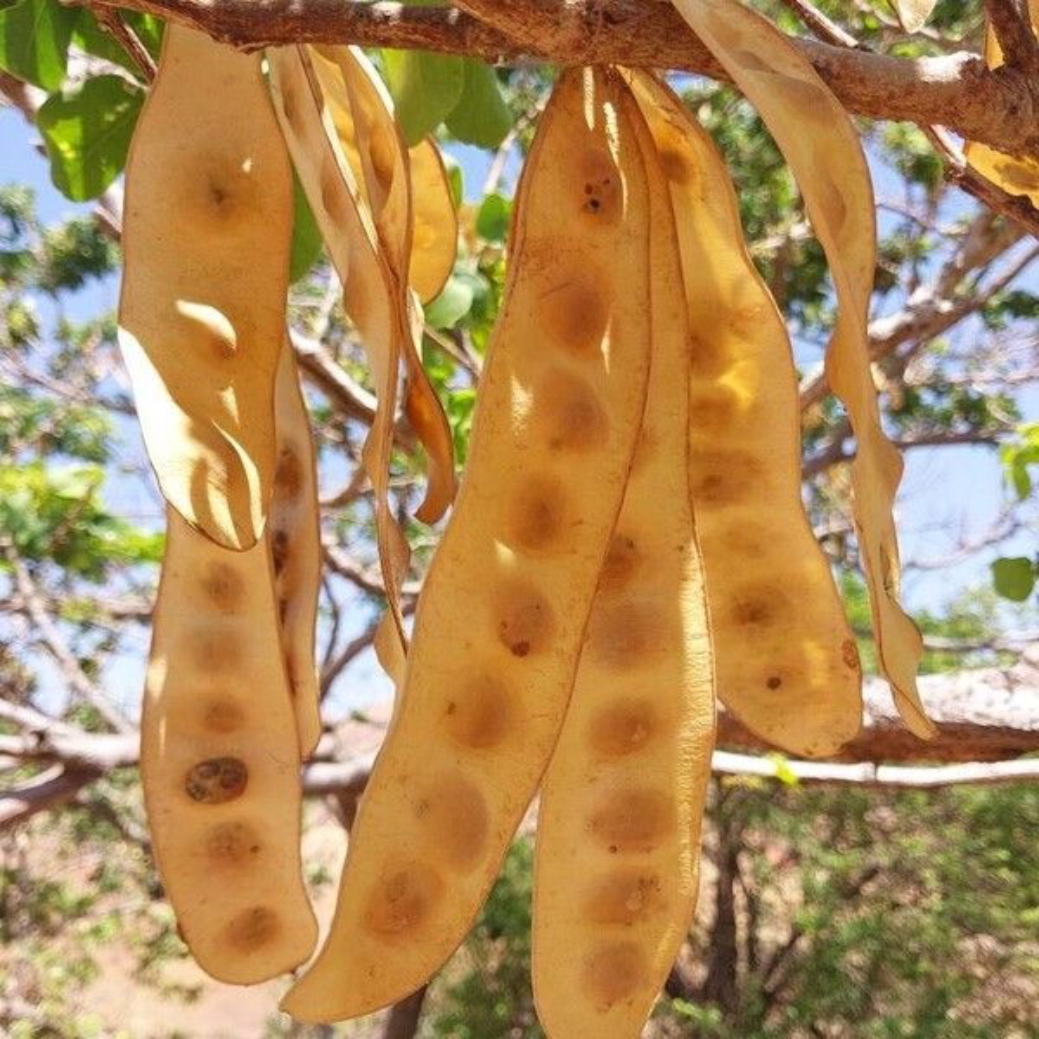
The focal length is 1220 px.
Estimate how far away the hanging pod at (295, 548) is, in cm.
28.7
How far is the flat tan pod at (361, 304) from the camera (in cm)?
24.4
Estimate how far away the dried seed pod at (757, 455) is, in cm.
26.5
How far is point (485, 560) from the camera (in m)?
0.221
